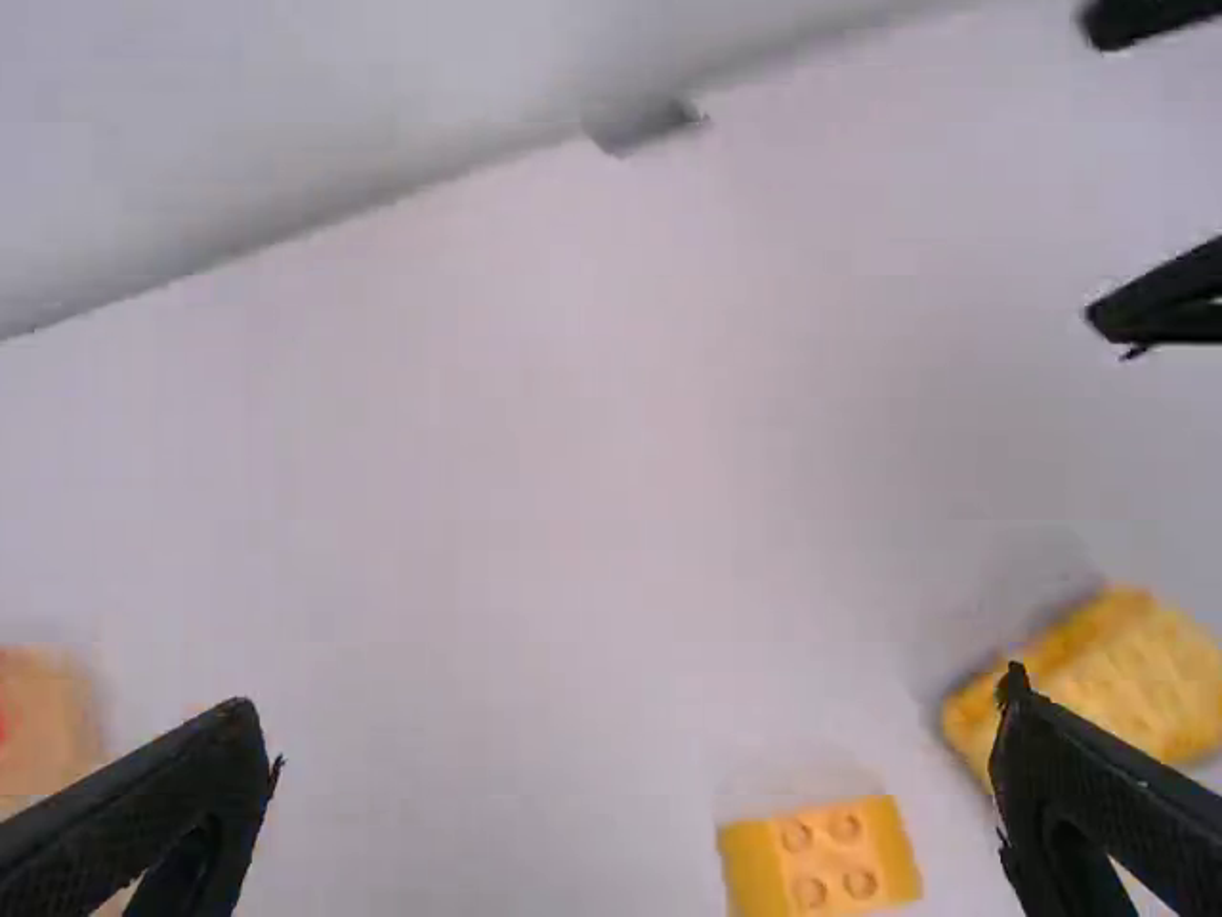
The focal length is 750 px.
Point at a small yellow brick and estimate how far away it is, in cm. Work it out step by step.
Position in the image: (820, 860)
Edge pixels: (725, 879), (911, 847)
Size in pixels = √((911 - 725)² + (879 - 847)²) = 189 px
Actual size ≈ 6.3 cm
Distance from the camera = focal length · actual size / size in pixels = 750 · 6.3 / 189 = 25.0 cm
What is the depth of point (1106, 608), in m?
0.265
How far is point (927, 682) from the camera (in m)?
0.283
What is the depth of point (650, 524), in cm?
31.9
